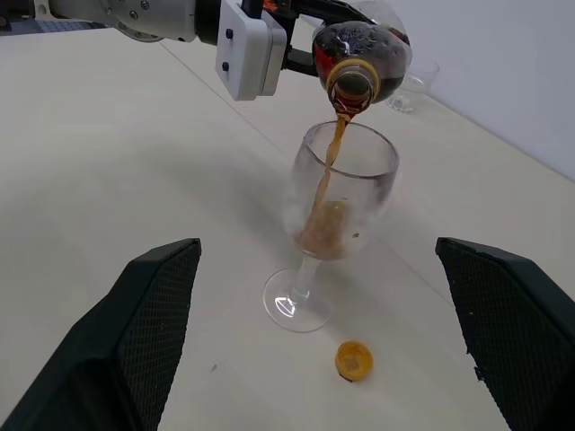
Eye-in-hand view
Prompt: What's the minimum gripper opening that fits around the yellow cap seen at [354, 359]? In inches, please.
Response: 1.2 inches.

Prompt: At what distance from the camera does the yellow cap seen at [354, 359] appear?
Options: 11.3 inches | 24.2 inches | 110.9 inches | 51.8 inches
Response: 11.3 inches

